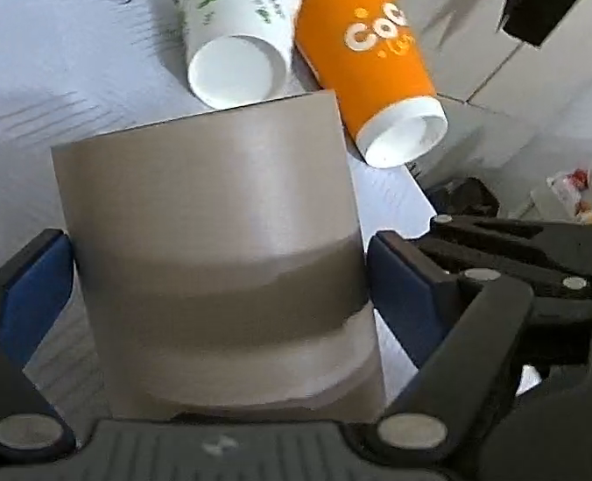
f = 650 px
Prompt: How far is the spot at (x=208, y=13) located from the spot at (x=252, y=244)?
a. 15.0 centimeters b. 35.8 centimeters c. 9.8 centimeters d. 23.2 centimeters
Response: d

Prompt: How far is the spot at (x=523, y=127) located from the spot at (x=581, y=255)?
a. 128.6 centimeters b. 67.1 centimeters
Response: a

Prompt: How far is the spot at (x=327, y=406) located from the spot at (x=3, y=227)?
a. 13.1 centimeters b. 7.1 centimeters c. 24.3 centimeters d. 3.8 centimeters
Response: a

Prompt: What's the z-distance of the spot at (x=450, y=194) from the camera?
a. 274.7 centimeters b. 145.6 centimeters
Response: b

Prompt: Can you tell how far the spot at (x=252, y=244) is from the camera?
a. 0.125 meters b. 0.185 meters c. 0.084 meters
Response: a

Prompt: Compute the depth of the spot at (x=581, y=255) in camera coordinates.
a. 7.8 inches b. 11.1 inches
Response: a

